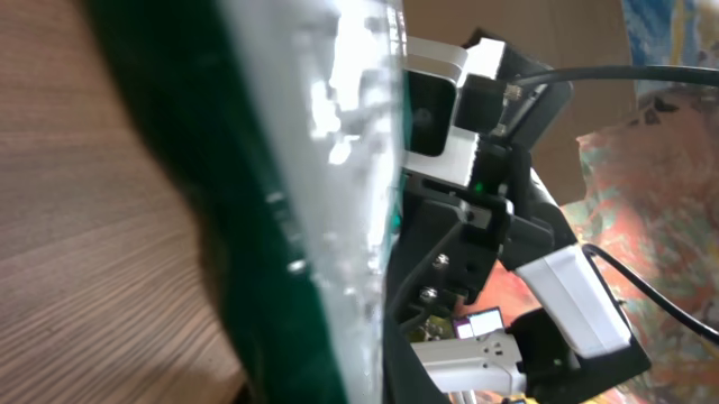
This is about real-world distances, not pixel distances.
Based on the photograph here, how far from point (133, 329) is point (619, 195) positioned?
13.254ft

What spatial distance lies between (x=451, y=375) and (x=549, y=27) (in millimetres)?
928

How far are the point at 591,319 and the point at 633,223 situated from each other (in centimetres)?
380.0

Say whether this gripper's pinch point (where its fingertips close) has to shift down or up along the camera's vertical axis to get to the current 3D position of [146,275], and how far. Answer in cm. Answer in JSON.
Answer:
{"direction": "down", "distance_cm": 4.3}

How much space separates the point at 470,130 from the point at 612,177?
13.156 ft

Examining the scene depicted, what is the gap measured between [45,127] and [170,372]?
0.266 m

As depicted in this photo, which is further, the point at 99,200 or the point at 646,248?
the point at 646,248

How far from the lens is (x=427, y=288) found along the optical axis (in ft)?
0.620

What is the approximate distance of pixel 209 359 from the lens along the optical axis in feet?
1.447

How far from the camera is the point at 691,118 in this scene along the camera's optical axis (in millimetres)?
3192

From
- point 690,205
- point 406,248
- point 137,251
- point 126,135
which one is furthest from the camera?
point 690,205

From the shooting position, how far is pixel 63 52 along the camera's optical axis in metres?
0.358

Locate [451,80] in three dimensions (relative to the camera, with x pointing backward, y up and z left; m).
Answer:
(-0.142, 0.048, -0.036)

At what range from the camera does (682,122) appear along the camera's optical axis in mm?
3217

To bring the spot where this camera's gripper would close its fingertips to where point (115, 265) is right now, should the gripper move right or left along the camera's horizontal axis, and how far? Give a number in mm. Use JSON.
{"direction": "left", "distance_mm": 237}

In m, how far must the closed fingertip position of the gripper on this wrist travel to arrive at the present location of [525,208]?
0.193

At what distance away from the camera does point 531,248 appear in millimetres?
257

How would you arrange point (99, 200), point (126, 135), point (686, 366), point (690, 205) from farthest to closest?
point (690, 205), point (686, 366), point (126, 135), point (99, 200)

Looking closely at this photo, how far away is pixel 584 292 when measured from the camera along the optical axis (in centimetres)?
31.5

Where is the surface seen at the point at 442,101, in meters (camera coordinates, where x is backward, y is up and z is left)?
(-0.150, 0.042, -0.034)

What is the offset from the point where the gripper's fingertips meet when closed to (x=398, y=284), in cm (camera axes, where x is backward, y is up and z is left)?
(-4.8, 0.2, -1.6)

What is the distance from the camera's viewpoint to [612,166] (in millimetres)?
3413

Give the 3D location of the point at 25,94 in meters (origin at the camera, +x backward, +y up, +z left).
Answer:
(-0.312, 0.094, 0.290)

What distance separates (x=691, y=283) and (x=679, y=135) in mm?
1318

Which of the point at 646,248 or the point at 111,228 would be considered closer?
the point at 111,228

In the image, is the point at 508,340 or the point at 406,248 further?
the point at 508,340

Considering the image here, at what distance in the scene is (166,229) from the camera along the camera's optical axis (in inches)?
16.89
